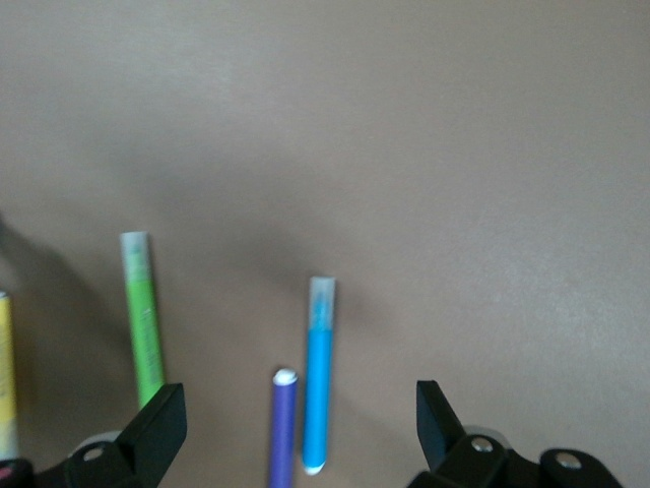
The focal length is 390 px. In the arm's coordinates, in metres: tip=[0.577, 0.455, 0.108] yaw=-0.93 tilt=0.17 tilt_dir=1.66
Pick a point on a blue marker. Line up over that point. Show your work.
Blue marker: at (318, 390)
Going straight down, the gripper lands at: (330, 332)
Error right in the image ≈ -0.009 m
Error up in the image ≈ -0.038 m
Image right, in the arm's axes = (cos(yaw), sin(yaw)) = (cos(-0.93), sin(-0.93)) = (0.598, -0.802)
Image up, in the arm's axes = (-sin(yaw), cos(yaw)) = (0.802, 0.598)
Move = error right · image right + error up · image up = -0.009 · (0.598, -0.802) + (-0.038) · (0.802, 0.598) = (-0.036, -0.016) m
Goal = tip + move = (0.577, 0.455) + (-0.036, -0.016) = (0.541, 0.439) m
Distance to move = √((-0.036)² + (-0.016)²) = 0.039 m
Lined up to begin with (within 0.02 m)? 0.039 ≥ 0.02, so no
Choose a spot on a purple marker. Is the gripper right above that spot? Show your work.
Purple marker: at (282, 426)
Going straight down, the gripper lands at: (330, 332)
Error right in the image ≈ -0.032 m
Error up in the image ≈ -0.062 m
Image right, in the arm's axes = (cos(yaw), sin(yaw)) = (cos(-0.93), sin(-0.93)) = (0.598, -0.802)
Image up, in the arm's axes = (-sin(yaw), cos(yaw)) = (0.802, 0.598)
Move = error right · image right + error up · image up = -0.032 · (0.598, -0.802) + (-0.062) · (0.802, 0.598) = (-0.069, -0.011) m
Goal = tip + move = (0.577, 0.455) + (-0.069, -0.011) = (0.508, 0.444) m
Distance to move = √((-0.069)² + (-0.011)²) = 0.070 m
Lined up (within 0.02 m)? 0.070 ≥ 0.02, so no
